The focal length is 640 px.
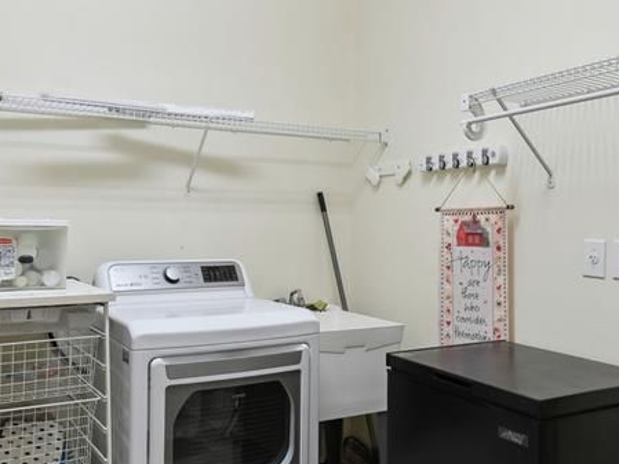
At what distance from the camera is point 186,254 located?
289 cm

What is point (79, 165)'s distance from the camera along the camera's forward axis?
8.70 ft

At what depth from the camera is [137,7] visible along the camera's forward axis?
2804mm

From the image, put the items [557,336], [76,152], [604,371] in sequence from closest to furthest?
[604,371]
[557,336]
[76,152]

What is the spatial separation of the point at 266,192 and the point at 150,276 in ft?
2.68

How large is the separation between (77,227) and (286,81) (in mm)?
1267

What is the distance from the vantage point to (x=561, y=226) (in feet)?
7.34

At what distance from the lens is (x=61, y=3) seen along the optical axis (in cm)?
263

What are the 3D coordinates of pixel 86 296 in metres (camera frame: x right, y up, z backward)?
(-0.67, -0.19, -1.90)

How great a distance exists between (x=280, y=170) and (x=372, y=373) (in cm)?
115

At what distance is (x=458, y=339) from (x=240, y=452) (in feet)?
3.35

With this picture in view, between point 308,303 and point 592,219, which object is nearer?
point 592,219

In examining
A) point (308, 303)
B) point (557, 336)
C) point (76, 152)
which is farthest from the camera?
point (308, 303)

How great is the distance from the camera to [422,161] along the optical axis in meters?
2.87

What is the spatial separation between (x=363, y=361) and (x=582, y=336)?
0.81 metres

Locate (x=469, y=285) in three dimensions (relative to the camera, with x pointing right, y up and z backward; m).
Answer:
(0.64, -0.22, -2.59)

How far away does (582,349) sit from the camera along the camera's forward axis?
216 centimetres

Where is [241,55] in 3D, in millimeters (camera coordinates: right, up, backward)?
(-331, 853, -3087)

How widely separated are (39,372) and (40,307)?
440 millimetres

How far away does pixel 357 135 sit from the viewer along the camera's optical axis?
3.09m

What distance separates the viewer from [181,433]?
2.03m

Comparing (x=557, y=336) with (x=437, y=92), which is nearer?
(x=557, y=336)
